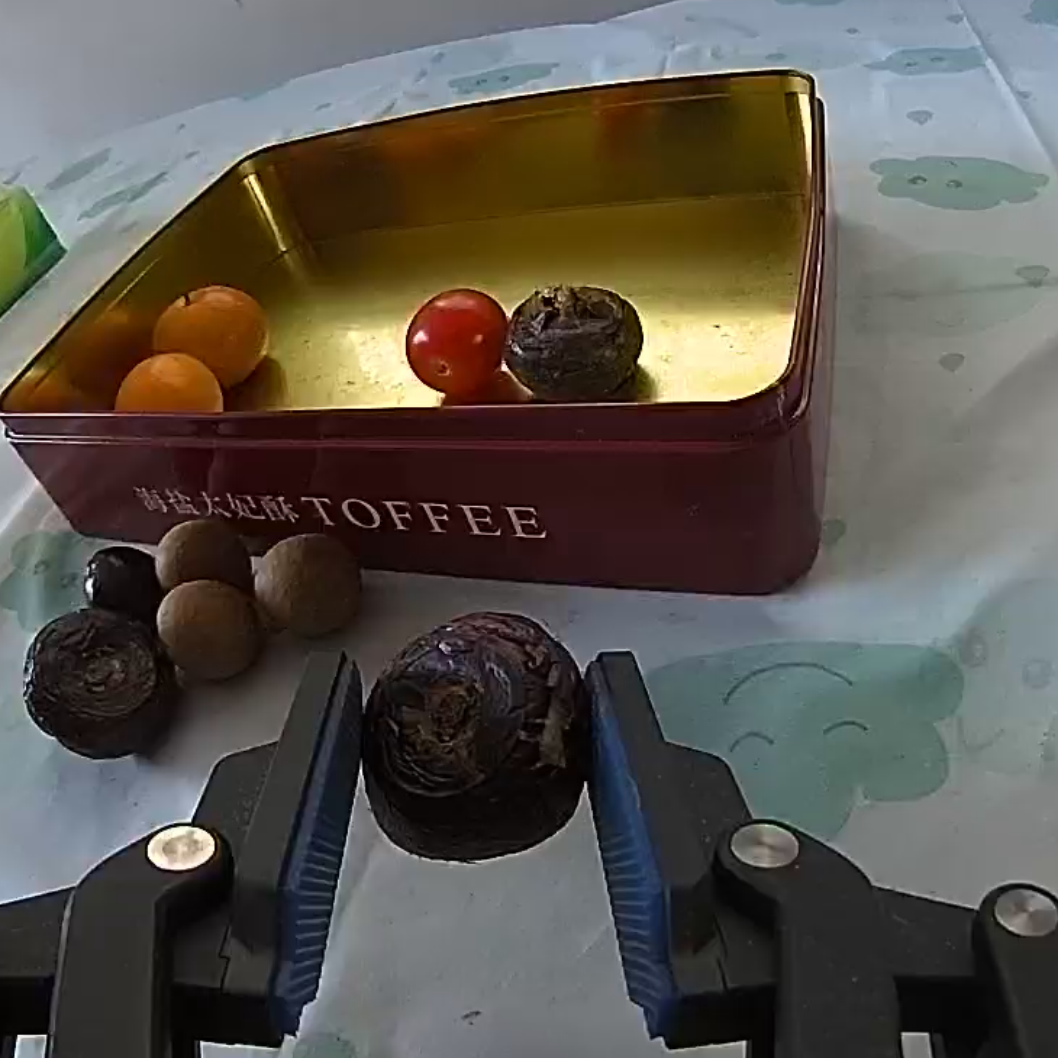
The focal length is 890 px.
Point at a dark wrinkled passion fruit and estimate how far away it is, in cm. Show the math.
Position in the image: (576, 338)
Edge pixels: (506, 343), (642, 343)
Apparent size = 642 - 506 = 136 px
Real size ≈ 3.7 cm
Distance = focal length × real size / apparent size = 890 × 3.7 / 136 = 24.2 cm
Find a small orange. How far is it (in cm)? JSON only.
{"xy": [213, 325], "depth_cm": 29.5}
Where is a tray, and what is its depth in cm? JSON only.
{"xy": [680, 194], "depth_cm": 31.2}
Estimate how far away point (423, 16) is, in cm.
70.3
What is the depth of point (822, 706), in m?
0.155
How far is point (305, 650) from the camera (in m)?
0.207
